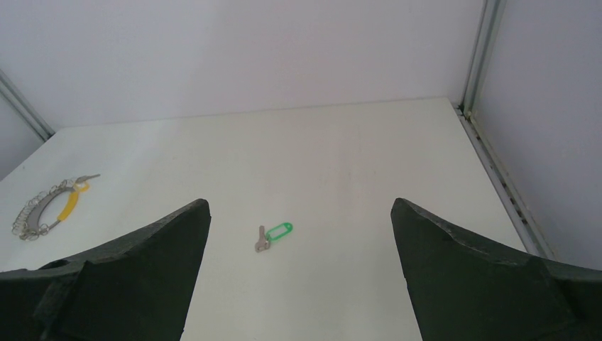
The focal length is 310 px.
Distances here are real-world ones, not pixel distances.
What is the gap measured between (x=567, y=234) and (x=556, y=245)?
28 mm

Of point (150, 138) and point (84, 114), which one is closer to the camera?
point (150, 138)

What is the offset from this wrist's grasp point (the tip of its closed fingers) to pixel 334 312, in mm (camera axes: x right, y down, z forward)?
(43, 171, 254)

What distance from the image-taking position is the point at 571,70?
0.413m

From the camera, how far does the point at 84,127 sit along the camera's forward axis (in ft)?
2.883

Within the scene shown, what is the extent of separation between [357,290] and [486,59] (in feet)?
1.829

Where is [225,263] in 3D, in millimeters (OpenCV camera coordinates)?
(-124, 147, 481)

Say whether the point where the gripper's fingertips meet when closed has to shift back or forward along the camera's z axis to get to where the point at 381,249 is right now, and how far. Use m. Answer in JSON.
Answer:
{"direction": "forward", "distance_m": 0.314}

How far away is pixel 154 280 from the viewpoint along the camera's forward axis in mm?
93

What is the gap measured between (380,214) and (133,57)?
0.679 meters

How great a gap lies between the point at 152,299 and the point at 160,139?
76.4 centimetres

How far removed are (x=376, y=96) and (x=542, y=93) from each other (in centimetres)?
34.8

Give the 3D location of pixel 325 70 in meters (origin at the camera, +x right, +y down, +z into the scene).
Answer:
(0.051, -0.237, 0.721)

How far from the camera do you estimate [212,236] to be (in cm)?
52.7

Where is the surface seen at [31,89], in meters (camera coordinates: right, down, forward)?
(-0.736, -0.221, 0.817)

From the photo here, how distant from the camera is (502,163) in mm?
594

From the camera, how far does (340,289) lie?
0.426m

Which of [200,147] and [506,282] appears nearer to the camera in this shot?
[506,282]

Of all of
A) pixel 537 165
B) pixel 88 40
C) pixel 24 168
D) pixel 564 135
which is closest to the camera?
pixel 564 135

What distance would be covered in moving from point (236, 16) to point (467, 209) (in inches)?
23.30

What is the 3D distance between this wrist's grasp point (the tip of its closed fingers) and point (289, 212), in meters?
0.398

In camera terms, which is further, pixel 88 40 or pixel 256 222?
pixel 88 40

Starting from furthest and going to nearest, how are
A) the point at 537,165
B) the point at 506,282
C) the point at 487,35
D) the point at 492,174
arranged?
1. the point at 487,35
2. the point at 492,174
3. the point at 537,165
4. the point at 506,282

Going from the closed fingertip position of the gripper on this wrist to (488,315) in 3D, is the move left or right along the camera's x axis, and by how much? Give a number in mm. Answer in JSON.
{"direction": "right", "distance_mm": 47}

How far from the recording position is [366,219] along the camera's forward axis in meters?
0.507

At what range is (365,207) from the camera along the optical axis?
1.726 ft

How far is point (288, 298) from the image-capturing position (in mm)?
426
